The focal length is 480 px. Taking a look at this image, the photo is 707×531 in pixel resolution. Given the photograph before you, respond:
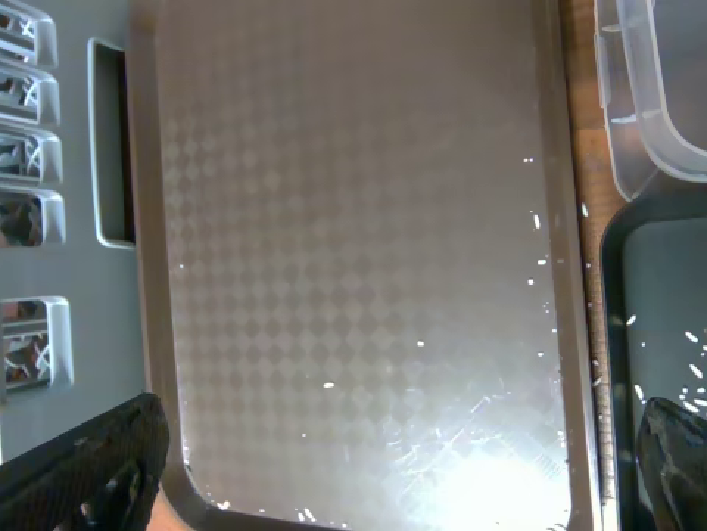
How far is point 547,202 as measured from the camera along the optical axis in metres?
0.237

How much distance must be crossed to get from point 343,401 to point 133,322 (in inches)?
7.07

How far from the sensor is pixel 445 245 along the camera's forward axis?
26.4 cm

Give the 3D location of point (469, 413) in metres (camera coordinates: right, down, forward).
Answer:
(0.064, 0.082, 0.259)

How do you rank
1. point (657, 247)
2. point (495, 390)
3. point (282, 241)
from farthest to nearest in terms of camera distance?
point (282, 241)
point (495, 390)
point (657, 247)

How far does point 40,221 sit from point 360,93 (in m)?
0.226

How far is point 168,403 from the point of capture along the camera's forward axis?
36.7cm

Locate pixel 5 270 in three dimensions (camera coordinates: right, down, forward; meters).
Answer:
(-0.209, 0.003, 0.306)

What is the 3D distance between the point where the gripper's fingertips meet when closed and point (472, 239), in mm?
178

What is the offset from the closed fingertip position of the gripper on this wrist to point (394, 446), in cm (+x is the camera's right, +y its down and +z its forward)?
(1.6, 7.2, 18.8)

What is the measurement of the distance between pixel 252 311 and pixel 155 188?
4.93 inches

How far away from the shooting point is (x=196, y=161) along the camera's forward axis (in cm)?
35.2

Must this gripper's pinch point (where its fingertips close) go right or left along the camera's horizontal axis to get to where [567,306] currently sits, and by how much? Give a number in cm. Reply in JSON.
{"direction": "right", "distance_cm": 10.0}

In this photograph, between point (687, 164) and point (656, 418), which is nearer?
point (656, 418)

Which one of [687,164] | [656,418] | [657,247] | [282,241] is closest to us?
[656,418]

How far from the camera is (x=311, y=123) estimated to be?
1.000 ft

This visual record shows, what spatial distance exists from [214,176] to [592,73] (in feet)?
0.813

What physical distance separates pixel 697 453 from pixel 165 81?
388 mm

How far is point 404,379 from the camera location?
27.8 cm

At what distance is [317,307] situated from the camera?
0.306 m

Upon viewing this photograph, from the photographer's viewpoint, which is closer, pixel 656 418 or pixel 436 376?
pixel 656 418

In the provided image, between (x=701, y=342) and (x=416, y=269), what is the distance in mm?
145

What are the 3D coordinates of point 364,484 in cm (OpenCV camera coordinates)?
(0.7, 13.4, 29.2)

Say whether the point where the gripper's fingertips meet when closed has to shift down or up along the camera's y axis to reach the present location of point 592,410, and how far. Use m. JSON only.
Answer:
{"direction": "down", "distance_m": 0.038}

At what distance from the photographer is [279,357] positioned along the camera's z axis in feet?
1.054

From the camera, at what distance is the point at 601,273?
0.223m

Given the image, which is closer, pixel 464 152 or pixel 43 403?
pixel 464 152
